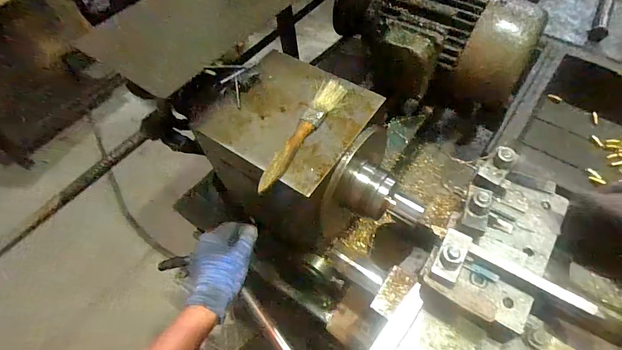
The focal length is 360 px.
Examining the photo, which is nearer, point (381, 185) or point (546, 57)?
point (381, 185)

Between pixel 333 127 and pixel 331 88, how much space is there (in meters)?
0.05

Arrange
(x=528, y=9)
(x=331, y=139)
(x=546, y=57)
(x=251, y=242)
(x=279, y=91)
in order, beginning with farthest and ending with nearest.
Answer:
1. (x=546, y=57)
2. (x=528, y=9)
3. (x=251, y=242)
4. (x=279, y=91)
5. (x=331, y=139)

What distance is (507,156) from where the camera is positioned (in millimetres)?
408

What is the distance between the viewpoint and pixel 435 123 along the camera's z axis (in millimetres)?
748

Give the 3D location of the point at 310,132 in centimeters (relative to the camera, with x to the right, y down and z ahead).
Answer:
(0.0, -4.6, 38.9)

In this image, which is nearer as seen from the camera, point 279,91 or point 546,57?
point 279,91

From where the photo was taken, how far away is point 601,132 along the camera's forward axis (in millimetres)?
657

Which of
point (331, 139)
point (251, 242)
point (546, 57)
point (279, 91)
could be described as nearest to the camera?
point (331, 139)

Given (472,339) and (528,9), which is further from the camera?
(528,9)

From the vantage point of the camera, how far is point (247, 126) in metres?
0.41

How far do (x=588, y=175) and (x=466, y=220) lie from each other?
388 mm

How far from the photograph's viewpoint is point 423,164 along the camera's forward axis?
2.331 ft

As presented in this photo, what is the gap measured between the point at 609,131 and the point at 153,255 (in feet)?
5.06

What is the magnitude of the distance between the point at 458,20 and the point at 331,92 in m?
0.28

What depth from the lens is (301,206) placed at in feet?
1.84

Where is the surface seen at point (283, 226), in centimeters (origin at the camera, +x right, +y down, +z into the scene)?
(-4.4, 8.2, 59.3)

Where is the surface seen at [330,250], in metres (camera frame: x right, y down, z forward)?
(0.027, 0.101, 0.495)

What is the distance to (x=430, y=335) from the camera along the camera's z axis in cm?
40.1

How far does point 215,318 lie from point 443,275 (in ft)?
0.83

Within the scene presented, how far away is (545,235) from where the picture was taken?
16.16 inches

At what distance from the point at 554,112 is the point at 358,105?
51.4cm

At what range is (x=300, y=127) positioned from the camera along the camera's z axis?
0.39 meters
